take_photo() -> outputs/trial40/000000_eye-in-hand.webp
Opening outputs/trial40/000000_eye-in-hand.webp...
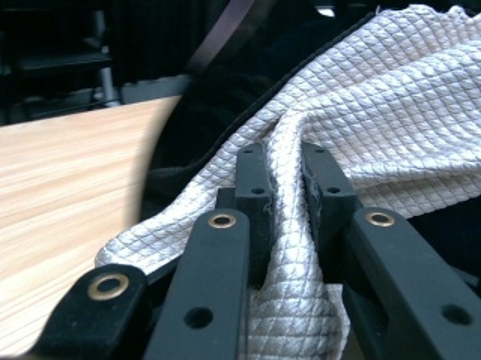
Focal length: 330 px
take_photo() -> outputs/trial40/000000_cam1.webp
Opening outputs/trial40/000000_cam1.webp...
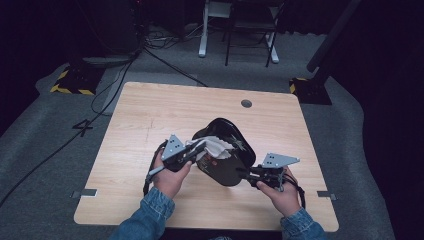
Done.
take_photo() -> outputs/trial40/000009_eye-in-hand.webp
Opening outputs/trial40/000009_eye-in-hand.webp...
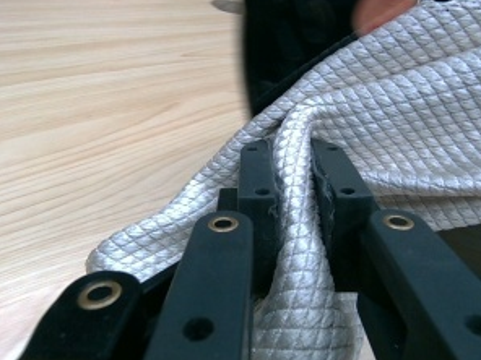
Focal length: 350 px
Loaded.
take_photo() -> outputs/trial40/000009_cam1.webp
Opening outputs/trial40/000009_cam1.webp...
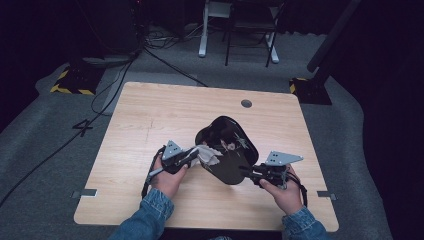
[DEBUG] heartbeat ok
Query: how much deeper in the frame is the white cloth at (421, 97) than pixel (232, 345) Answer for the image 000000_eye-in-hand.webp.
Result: 6 cm farther.
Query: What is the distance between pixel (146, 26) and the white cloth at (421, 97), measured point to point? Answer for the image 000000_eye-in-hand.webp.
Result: That's roughly 234 cm.
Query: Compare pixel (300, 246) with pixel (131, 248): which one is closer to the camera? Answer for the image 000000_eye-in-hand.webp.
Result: Pixel (300, 246) is the nearer one.
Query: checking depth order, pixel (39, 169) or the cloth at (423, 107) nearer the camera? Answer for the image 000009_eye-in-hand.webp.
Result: The cloth at (423, 107) sits closer.
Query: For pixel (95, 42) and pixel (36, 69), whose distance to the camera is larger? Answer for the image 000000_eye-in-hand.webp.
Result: The farther one is pixel (95, 42).
